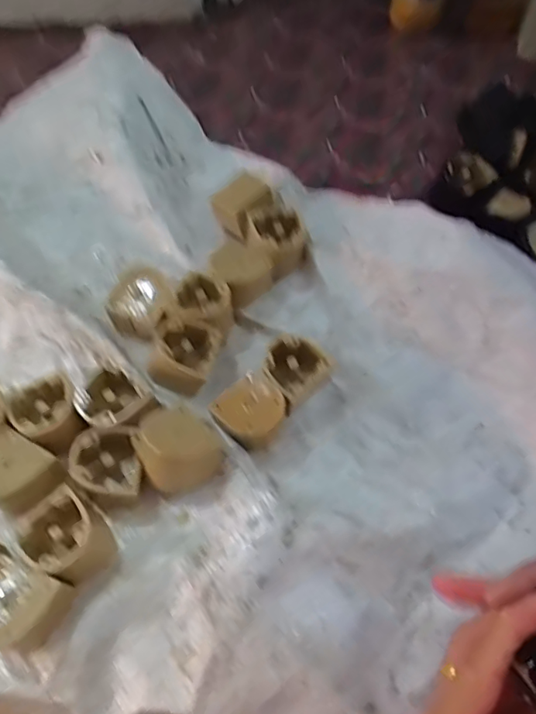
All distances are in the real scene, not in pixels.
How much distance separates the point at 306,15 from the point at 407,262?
476 mm

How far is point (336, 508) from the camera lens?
1.164ft

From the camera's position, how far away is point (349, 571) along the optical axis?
34.3 cm

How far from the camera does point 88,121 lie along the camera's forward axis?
534 mm

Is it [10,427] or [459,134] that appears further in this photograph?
[459,134]

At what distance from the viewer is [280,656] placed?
0.31m

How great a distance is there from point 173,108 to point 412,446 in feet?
1.43

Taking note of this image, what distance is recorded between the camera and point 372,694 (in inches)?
12.51

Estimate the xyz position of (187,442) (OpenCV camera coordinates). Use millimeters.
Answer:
(-55, 59, 360)

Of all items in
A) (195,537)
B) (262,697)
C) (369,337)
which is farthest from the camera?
(369,337)

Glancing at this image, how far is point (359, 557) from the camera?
0.34m

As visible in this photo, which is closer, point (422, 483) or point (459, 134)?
point (422, 483)

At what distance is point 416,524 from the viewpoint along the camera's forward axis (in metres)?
0.36

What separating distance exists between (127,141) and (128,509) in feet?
1.20

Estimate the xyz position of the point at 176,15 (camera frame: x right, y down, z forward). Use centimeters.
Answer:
(-11.9, -44.8, 68.3)

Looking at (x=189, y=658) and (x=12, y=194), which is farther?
(x=12, y=194)

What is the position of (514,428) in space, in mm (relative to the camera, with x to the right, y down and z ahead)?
(185, 54, 391)

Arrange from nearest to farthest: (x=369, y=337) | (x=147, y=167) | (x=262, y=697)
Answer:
(x=262, y=697) → (x=369, y=337) → (x=147, y=167)

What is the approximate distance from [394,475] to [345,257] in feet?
0.63

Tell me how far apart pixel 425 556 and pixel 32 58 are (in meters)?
0.73

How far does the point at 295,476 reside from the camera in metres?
0.38

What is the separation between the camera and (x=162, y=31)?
68.0 centimetres
